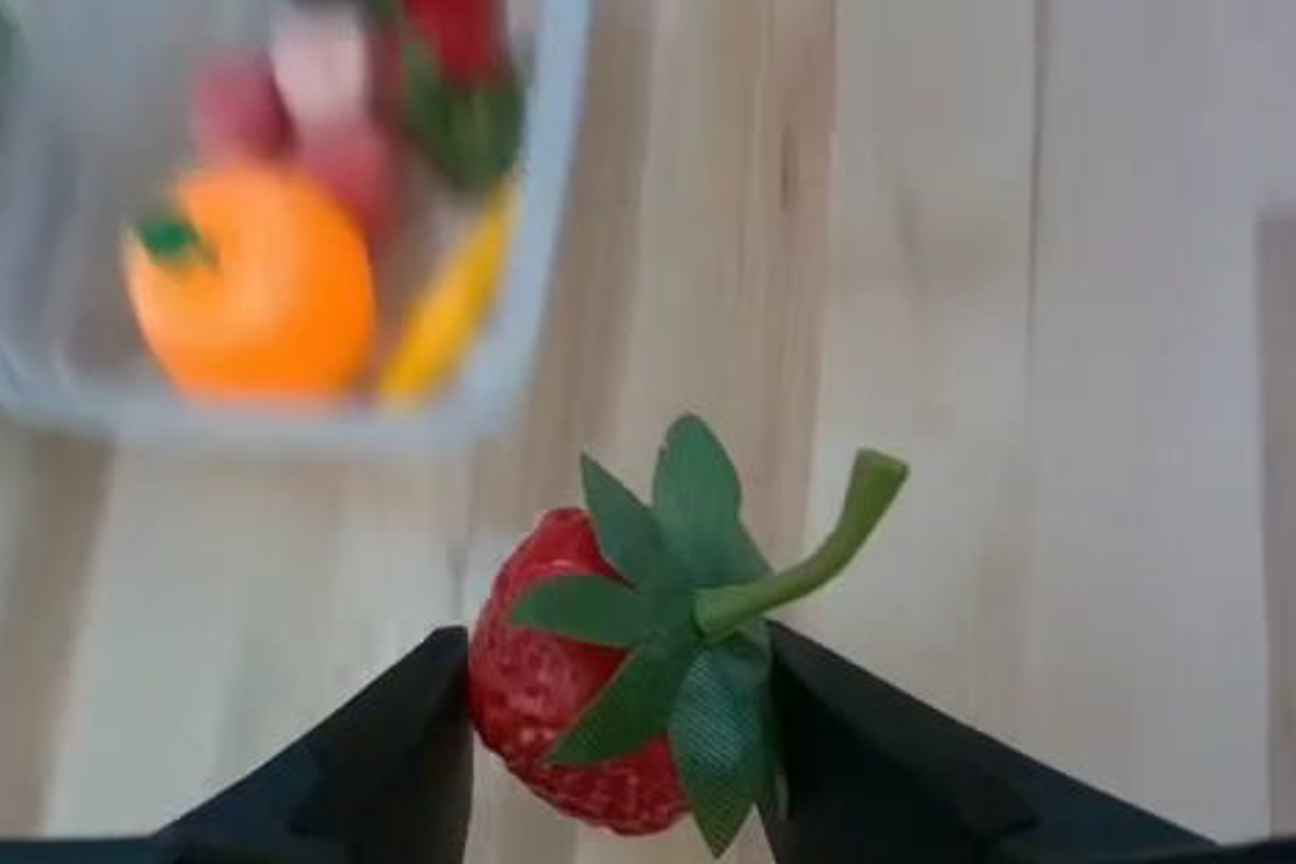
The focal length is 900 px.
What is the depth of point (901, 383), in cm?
19.7
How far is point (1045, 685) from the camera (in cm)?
18.0
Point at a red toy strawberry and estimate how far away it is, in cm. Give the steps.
Pixel: (618, 649)
Endpoints: (584, 820), (727, 457)
Size in pixels = √((727 - 584)² + (820 - 457)²) = 390 px
Real size ≈ 4.4 cm
Depth = focal length × real size / size in pixels = 900 × 4.4 / 390 = 10.2 cm
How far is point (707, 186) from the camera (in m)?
0.215
